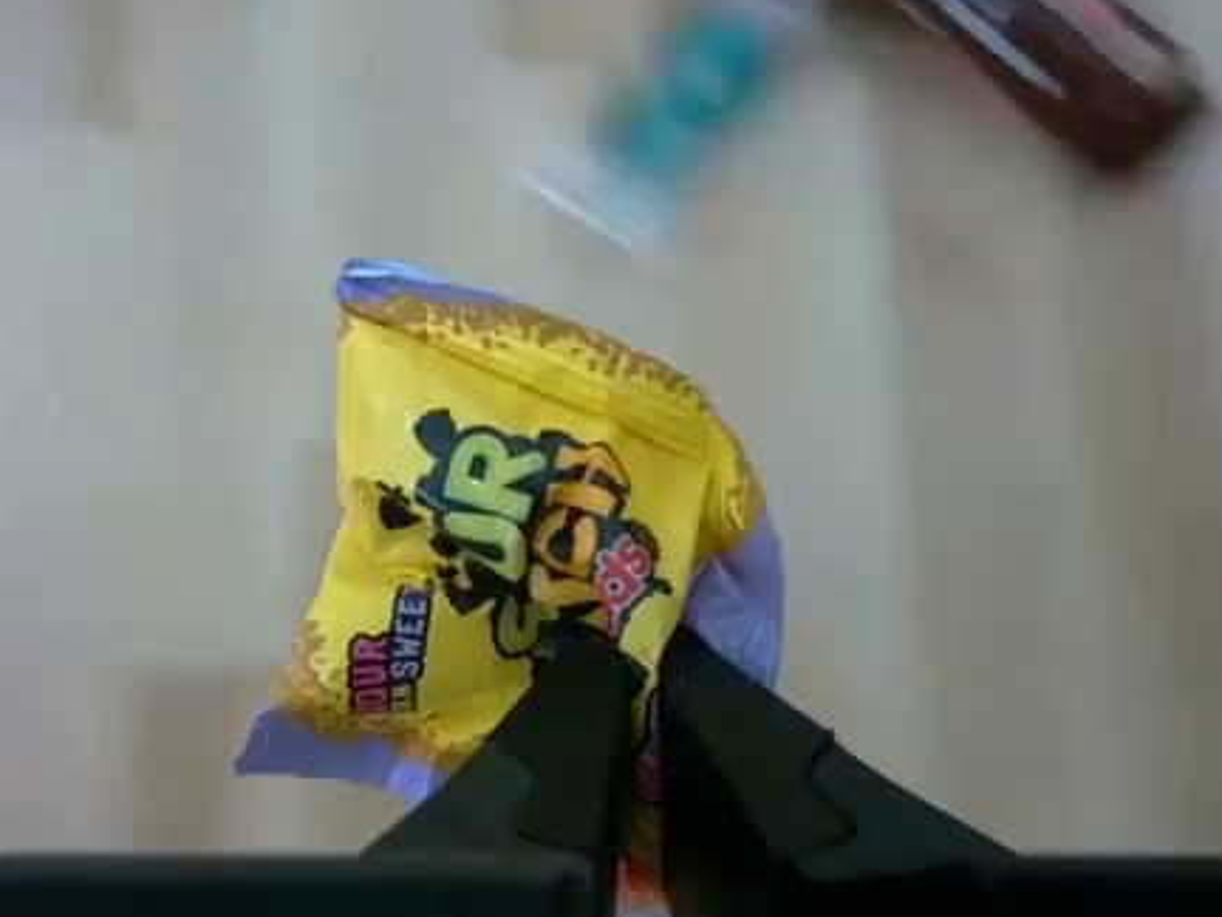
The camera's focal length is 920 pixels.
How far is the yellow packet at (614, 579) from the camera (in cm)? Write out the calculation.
Physical span ≈ 5.3 cm
Edge pixels: (336, 522), (779, 614)
Span in pixels = √((779 − 336)² + (614 − 522)²) = 452 px
Depth = focal length × physical span / span in pixels = 920 × 5.3 / 452 = 10.8 cm
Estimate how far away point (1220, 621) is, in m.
0.204
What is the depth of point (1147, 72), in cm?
20.1
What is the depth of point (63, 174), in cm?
21.4
